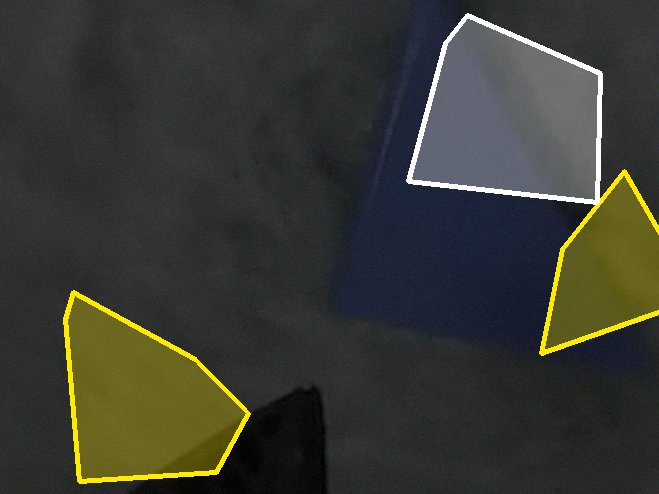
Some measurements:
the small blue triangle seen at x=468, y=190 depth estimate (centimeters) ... 16
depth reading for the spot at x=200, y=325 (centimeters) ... 17
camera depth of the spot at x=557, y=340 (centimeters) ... 17
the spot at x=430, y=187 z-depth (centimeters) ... 16
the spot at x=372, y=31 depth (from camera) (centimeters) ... 15
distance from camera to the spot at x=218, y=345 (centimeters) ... 17
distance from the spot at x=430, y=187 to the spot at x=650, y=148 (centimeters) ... 3
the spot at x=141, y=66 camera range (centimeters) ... 16
